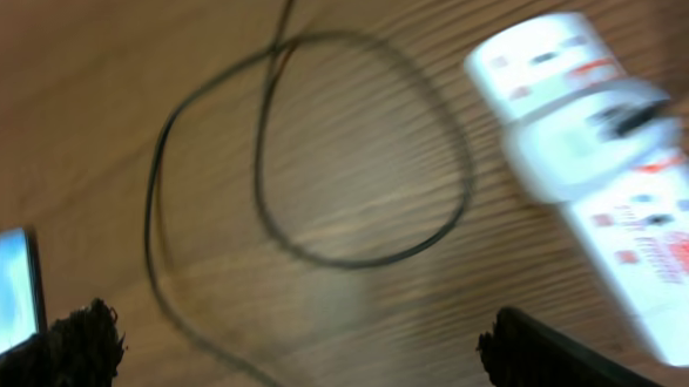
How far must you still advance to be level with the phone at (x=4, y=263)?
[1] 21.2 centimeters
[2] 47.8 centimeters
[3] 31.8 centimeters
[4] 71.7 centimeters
1
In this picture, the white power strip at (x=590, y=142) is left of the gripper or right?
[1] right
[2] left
1
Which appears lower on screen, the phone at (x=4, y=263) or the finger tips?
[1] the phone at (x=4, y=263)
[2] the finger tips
2
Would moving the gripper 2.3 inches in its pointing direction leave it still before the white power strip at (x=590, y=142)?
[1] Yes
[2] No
1
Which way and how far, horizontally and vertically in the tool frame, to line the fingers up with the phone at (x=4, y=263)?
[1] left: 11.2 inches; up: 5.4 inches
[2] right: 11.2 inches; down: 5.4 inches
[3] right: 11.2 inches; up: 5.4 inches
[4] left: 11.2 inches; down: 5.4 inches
4
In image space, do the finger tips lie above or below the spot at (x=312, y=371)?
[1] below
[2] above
2
